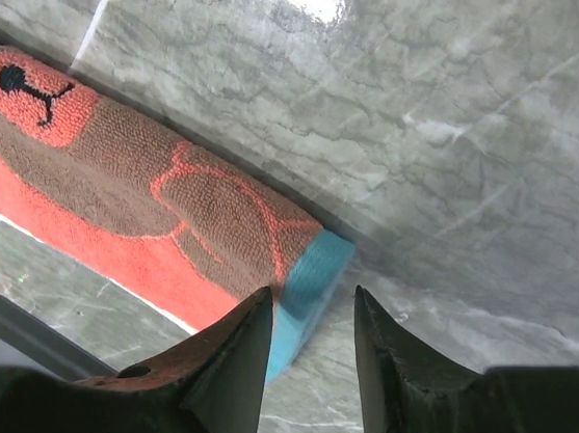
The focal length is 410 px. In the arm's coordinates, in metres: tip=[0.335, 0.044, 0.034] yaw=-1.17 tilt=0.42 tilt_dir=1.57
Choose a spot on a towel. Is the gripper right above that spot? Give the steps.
Towel: pixel (162, 217)
Spot straight below the gripper: (313, 295)
Error right in the picture ≈ -0.068 m
Error up in the picture ≈ 0.014 m
Picture right, in the arm's axes = (cos(yaw), sin(yaw)) = (cos(-1.17), sin(-1.17)) = (0.390, -0.921)
Picture up, in the arm's axes = (-sin(yaw), cos(yaw)) = (0.921, 0.390)
Move = error right × picture right + error up × picture up = -0.068 × (0.390, -0.921) + 0.014 × (0.921, 0.390) = (-0.014, 0.068) m
Target = tip + move = (0.335, 0.044) + (-0.014, 0.068) = (0.321, 0.112) m
Length of the move = √((-0.014)² + 0.068²) = 0.069 m
Lined up (within 0.02 m)? 0.069 ≥ 0.02, so no
